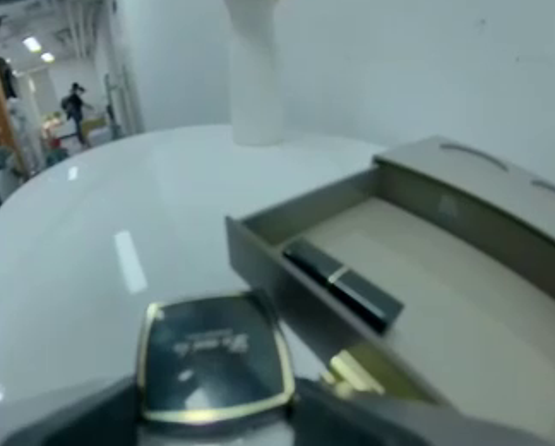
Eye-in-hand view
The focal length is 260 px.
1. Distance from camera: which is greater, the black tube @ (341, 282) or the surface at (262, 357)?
The black tube @ (341, 282) is farther.
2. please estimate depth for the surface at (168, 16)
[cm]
110.3cm or so.
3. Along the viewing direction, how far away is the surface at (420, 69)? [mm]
I'd say 385mm.
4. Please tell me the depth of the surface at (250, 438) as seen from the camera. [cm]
Approximately 8.6cm.
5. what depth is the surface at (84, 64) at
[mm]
It's 4025mm away.
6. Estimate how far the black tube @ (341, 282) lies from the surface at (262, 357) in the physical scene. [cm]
Estimated: 6.4cm.
